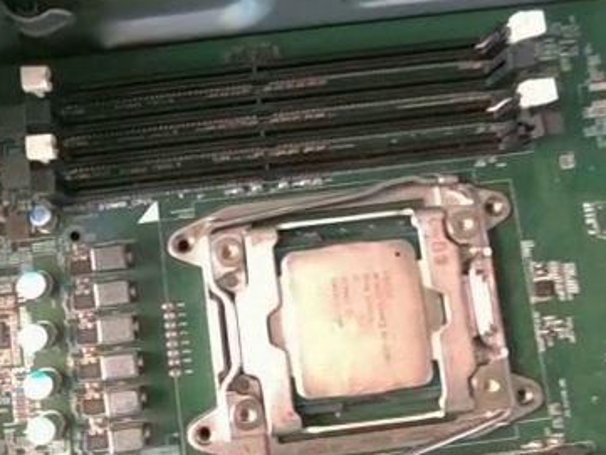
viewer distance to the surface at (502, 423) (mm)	197
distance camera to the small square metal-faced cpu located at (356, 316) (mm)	191
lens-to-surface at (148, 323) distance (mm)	191
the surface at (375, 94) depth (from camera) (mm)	205
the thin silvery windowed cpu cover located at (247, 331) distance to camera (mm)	188
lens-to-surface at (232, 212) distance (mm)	198
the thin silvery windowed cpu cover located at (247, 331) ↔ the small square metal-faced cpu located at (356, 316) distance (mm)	31
